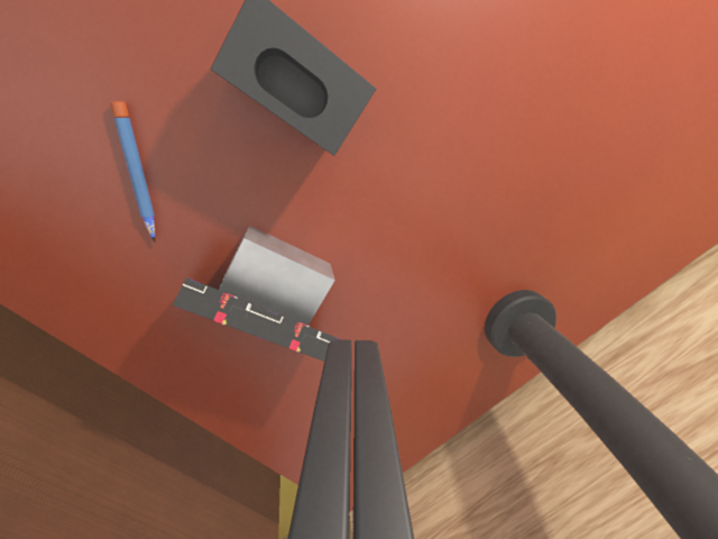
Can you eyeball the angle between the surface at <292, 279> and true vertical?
90°
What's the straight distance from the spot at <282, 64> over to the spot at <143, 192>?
0.17 m
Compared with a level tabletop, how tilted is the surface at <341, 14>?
0°
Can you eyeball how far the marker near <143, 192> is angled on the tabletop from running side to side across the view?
89°
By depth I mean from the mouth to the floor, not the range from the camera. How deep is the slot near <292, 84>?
0.03 m
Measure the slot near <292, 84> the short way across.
0.03 m
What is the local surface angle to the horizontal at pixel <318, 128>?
0°
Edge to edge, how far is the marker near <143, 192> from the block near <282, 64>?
0.09 m
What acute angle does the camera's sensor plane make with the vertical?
65°
